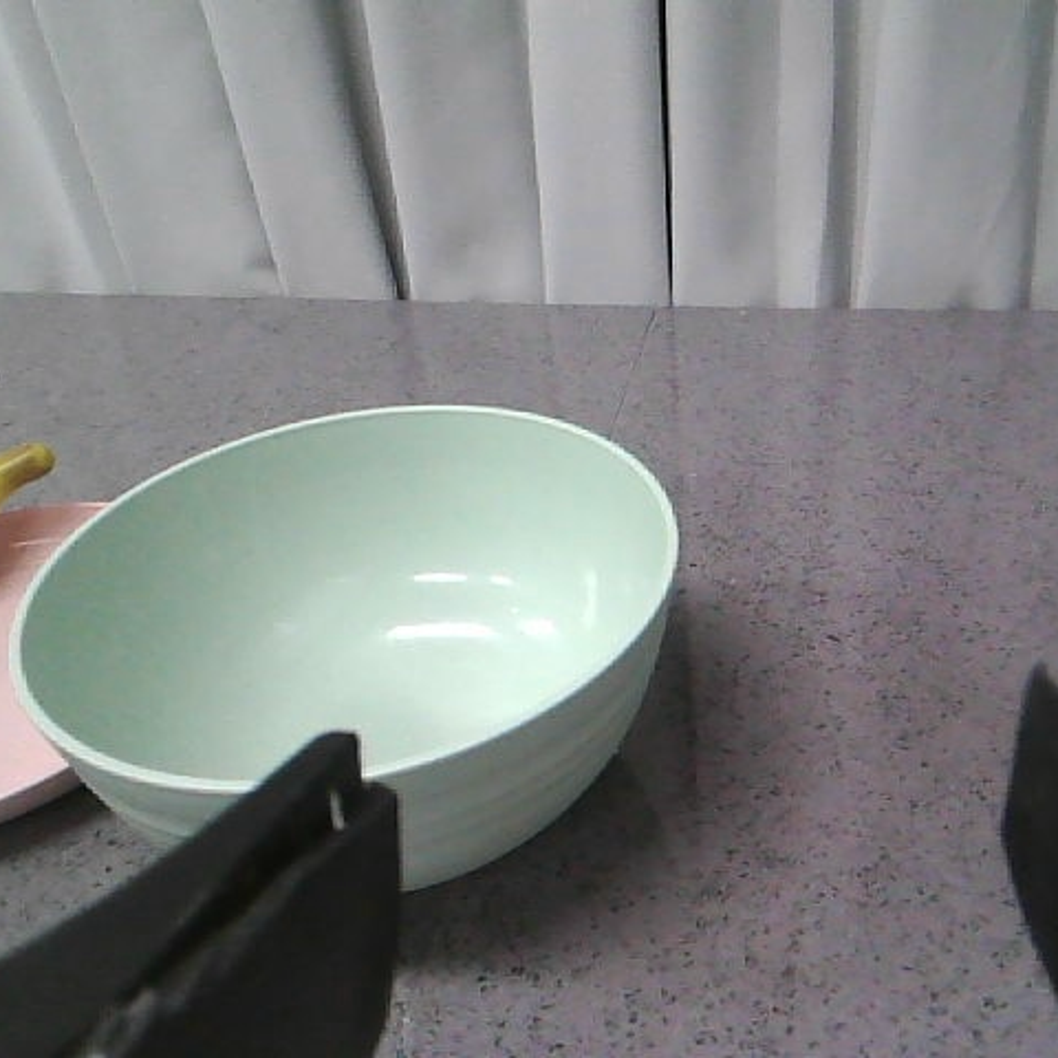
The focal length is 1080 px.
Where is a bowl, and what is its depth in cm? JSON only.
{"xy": [437, 583], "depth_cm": 43.5}
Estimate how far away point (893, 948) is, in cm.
32.5
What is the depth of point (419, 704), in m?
0.41
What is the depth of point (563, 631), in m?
0.42
